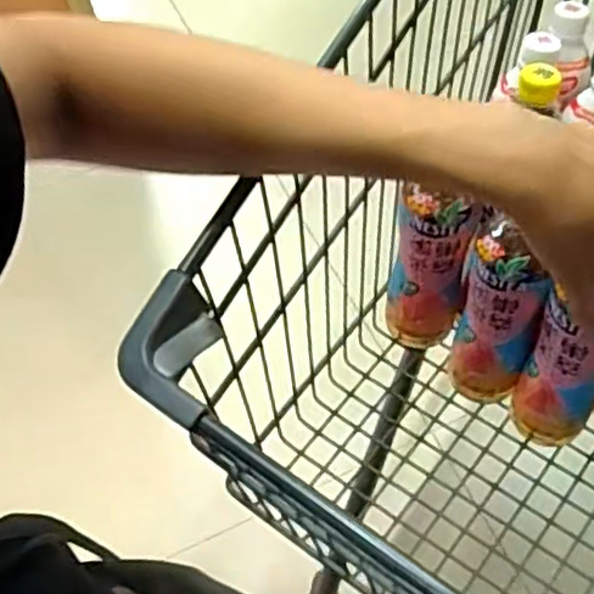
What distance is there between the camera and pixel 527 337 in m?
0.588

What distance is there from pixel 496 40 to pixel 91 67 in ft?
1.435

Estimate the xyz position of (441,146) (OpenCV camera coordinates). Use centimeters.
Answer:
(7.1, -7.3, 37.0)

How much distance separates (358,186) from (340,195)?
0.90 inches

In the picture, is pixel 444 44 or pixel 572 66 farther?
pixel 572 66

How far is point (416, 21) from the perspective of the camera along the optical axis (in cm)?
54.9

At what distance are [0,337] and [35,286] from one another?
0.356 ft

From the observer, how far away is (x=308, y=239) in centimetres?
54.4

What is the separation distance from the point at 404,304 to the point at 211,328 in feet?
0.832

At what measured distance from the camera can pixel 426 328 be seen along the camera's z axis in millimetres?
661

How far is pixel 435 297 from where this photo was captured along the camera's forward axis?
2.068 feet

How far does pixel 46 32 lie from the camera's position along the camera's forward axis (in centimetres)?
38.7

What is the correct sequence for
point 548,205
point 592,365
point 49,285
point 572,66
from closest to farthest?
point 548,205 → point 592,365 → point 572,66 → point 49,285

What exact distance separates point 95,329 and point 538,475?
89.6cm

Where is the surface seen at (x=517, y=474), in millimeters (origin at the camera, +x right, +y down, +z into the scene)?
(184, 148, 603)

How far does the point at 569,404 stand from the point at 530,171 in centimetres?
27.0

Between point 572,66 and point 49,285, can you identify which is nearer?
point 572,66

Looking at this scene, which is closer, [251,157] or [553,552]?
[251,157]

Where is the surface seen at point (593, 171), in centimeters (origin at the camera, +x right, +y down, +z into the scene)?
(15.1, -6.4, 37.6)

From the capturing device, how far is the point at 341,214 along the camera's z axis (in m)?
0.567

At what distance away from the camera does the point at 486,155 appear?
36.6 centimetres

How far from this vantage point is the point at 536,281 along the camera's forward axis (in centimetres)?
52.1

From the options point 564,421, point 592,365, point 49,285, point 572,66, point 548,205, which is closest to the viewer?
point 548,205
